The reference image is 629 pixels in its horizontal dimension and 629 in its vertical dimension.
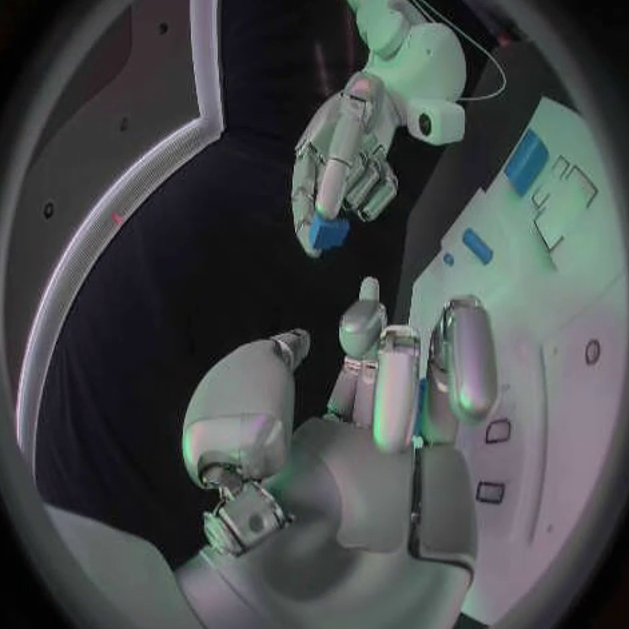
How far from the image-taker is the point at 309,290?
0.74 m

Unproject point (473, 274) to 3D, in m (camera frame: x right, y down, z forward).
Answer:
(0.203, -0.041, 0.174)

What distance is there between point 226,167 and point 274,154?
0.34 m

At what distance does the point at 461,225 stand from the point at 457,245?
3.2cm

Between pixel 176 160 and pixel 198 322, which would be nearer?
pixel 198 322

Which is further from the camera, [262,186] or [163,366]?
[262,186]

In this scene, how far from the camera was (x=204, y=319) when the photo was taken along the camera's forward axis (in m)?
0.64

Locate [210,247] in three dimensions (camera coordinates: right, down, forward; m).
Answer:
(-0.494, -0.253, 0.749)

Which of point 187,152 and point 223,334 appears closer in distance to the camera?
point 223,334

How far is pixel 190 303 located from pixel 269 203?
0.57m

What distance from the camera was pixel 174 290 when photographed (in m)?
0.66

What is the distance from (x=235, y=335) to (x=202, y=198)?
737mm

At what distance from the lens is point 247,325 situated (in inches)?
25.99

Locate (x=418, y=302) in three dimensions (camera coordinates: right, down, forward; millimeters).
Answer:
(203, -19, 315)

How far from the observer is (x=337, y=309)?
28.59 inches

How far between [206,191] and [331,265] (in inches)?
33.07

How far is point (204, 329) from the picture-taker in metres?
0.63

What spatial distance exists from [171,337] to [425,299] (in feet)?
2.75

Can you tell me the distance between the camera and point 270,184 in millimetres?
935

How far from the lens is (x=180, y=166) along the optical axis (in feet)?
3.14

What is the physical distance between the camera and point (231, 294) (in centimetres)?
69.0
